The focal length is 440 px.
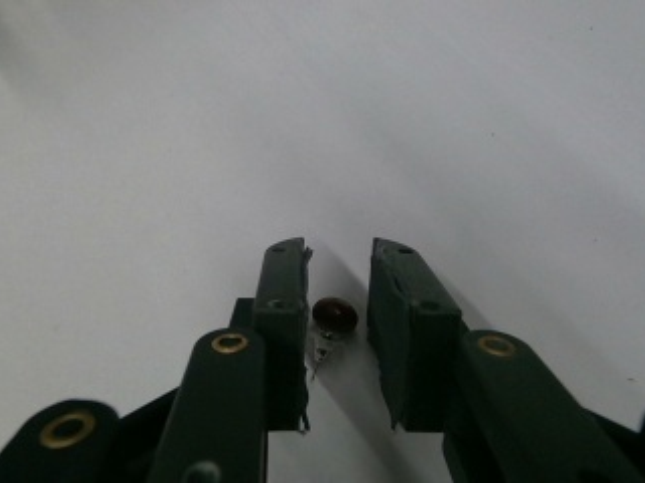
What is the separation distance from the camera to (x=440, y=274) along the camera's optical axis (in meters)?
0.119

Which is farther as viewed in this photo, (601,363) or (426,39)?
(426,39)

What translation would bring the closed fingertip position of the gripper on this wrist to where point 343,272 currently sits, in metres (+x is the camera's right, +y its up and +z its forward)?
(0.004, 0.000, 0.007)

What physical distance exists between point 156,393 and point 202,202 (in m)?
0.054

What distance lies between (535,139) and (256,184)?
0.084 metres

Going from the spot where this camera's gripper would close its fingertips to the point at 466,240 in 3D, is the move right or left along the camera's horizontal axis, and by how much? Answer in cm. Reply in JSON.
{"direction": "right", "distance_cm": 3.8}

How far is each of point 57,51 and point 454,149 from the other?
141 mm

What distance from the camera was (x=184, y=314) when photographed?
116mm

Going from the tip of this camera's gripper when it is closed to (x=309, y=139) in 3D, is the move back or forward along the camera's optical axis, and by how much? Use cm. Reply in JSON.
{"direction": "forward", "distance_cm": 2.2}

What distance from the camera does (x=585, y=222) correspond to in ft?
0.409

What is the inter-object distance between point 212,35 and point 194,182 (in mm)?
59

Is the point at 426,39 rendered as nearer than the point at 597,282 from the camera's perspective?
No

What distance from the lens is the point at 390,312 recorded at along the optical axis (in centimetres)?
8.2

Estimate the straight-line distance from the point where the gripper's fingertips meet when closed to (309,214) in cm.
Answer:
2.2

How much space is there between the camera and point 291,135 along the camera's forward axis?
0.445 feet

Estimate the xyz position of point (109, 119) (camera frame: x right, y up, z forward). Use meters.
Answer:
(-0.070, 0.040, 0.139)

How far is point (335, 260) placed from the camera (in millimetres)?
121

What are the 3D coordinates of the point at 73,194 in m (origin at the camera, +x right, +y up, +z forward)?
(-0.077, 0.015, 0.129)

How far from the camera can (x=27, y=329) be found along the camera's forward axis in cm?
11.4

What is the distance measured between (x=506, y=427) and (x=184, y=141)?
117 millimetres

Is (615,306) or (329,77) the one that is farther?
(329,77)

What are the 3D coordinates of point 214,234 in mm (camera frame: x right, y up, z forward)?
(-31, 2, 124)

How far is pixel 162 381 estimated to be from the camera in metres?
0.109

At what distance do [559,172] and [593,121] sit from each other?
2.2cm

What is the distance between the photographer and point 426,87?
0.142 metres
